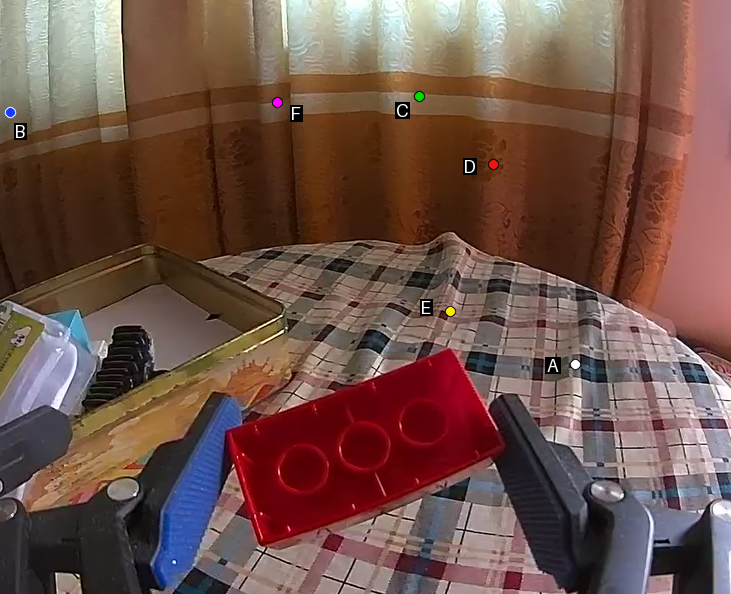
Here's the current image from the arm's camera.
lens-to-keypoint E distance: 36.2 cm
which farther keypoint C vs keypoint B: keypoint B
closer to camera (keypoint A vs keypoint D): keypoint A
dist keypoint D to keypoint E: 34.0 cm
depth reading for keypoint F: 67.6 cm
